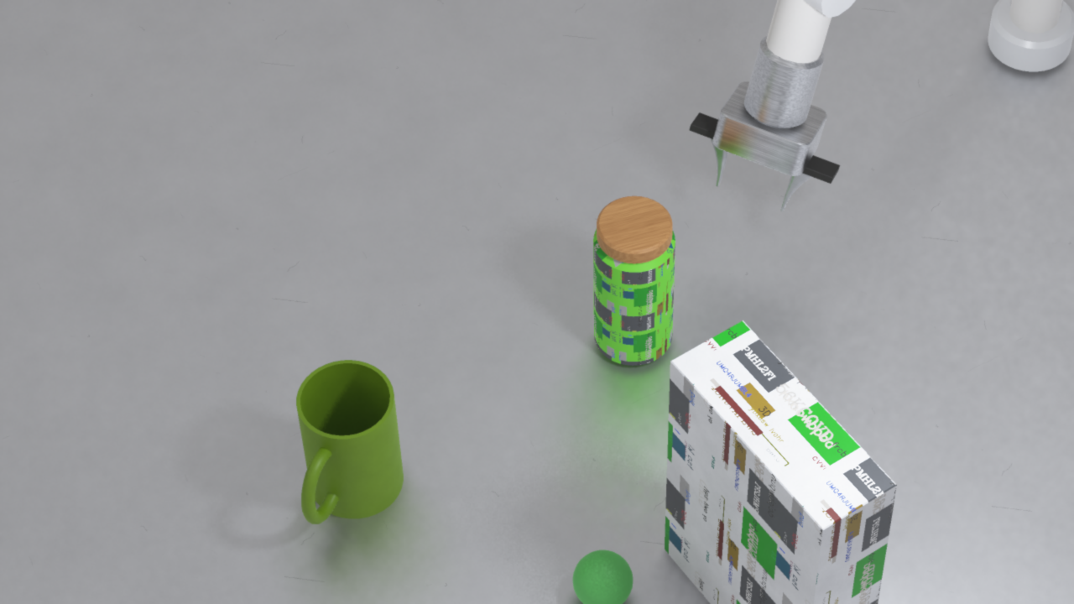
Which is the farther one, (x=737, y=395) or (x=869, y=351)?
(x=869, y=351)

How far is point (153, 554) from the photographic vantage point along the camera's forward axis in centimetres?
179.8

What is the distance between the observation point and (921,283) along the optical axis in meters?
1.938

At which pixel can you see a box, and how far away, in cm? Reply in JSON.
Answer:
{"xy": [768, 484], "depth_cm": 156.9}

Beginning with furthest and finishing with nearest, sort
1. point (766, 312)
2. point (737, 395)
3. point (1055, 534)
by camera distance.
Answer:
1. point (766, 312)
2. point (1055, 534)
3. point (737, 395)

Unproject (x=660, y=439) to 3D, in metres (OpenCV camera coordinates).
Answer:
(0.093, 0.103, 1.851)

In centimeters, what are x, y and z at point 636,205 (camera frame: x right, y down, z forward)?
(7.3, -7.0, 181.2)

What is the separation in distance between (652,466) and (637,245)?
0.170 meters

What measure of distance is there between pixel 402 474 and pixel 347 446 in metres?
0.093

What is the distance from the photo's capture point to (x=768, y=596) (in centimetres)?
165.9

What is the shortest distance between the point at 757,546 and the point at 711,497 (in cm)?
5.1

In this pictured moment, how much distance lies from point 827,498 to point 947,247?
1.547ft

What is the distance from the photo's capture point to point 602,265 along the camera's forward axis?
1812mm

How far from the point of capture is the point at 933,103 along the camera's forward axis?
2.057 m

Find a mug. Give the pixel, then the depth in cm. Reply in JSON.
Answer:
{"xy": [352, 460], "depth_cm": 175.5}

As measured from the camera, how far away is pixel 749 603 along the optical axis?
5.557 ft

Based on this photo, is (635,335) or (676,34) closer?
(635,335)

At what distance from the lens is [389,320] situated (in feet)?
6.325

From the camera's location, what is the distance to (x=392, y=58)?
2104 mm
